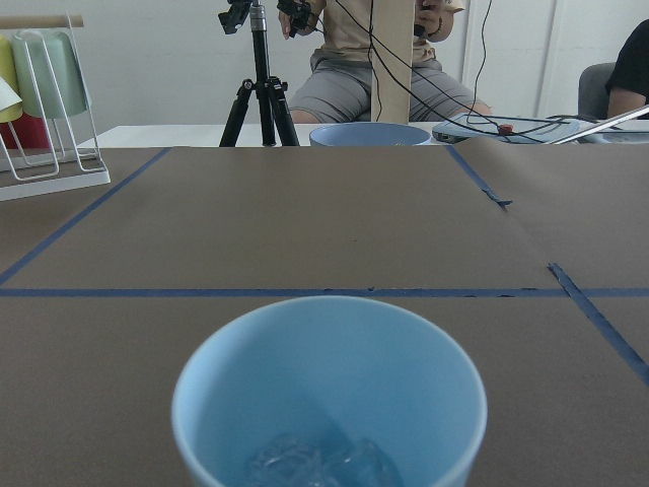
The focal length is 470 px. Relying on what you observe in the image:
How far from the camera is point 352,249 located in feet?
1.244

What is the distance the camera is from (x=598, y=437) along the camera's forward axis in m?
0.207

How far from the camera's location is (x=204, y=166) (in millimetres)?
594

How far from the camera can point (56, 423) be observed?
0.220m

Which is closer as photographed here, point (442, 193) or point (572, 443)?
point (572, 443)

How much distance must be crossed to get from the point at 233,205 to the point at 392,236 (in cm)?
16.9

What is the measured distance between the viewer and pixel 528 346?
10.42 inches

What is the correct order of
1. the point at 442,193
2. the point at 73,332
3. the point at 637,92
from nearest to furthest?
the point at 73,332, the point at 442,193, the point at 637,92

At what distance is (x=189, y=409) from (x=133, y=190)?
41.7 cm

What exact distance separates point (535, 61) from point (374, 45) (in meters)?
1.625

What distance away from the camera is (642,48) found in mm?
1375

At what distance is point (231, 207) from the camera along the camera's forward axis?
1.529ft

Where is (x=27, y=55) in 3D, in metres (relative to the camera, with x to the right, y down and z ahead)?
(-0.308, -0.198, 0.485)

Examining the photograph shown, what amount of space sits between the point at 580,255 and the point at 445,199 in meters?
0.147

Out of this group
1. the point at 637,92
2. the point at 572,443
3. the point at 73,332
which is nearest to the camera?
the point at 572,443

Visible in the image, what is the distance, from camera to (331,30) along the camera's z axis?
1610 millimetres

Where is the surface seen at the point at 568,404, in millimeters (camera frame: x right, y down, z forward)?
(116, 76, 225)

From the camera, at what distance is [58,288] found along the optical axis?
33.0 centimetres

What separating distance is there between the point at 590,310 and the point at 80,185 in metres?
0.506

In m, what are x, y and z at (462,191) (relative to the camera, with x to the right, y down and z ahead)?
(0.146, -0.058, 0.498)

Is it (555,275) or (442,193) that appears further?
(442,193)

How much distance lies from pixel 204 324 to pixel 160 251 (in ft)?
0.382
